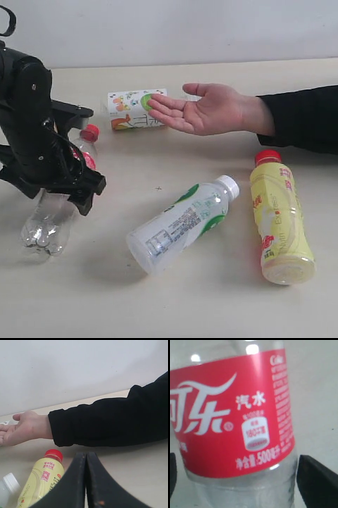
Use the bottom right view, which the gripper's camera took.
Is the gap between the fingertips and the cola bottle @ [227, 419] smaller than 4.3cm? No
